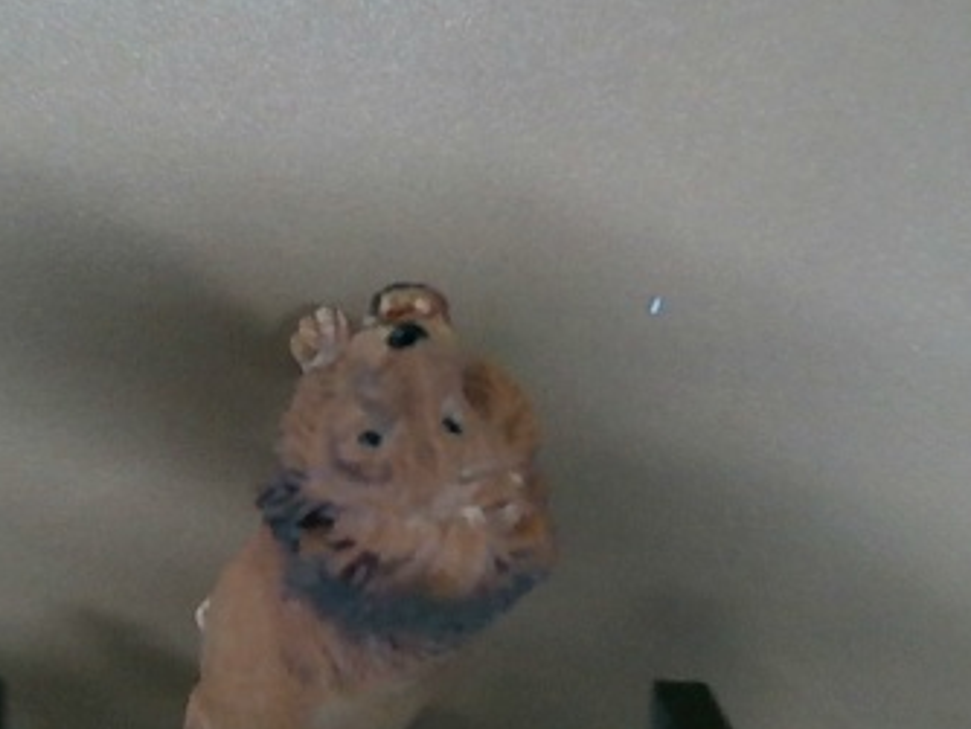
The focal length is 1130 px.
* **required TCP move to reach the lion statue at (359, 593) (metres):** 0.01 right, then 0.03 up, then 0.04 back
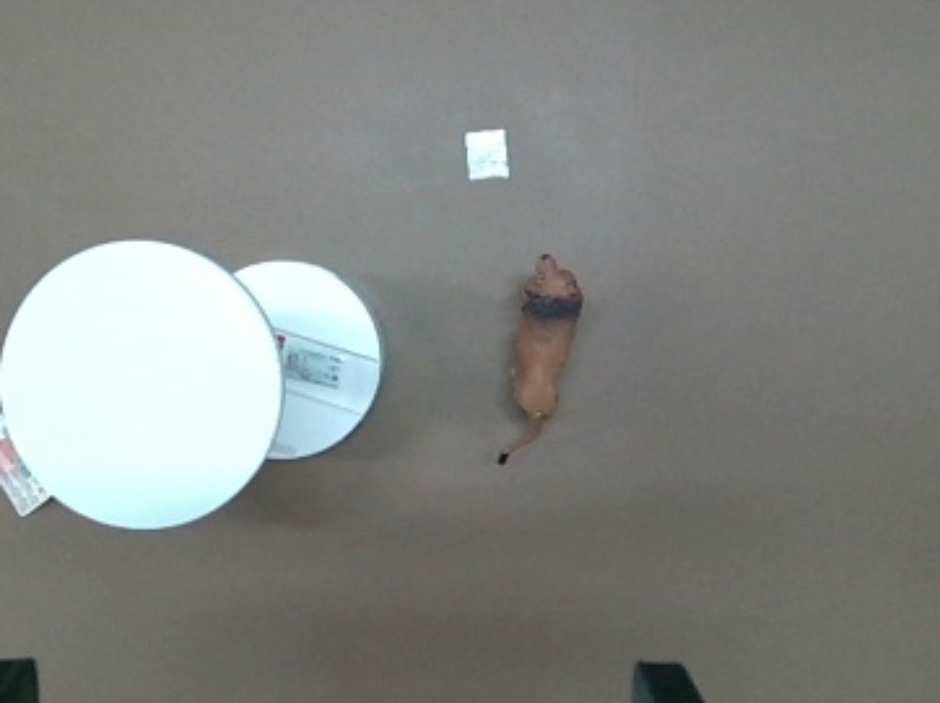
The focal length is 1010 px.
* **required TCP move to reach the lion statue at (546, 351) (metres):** 0.09 right, then 0.00 up, then 0.40 forward
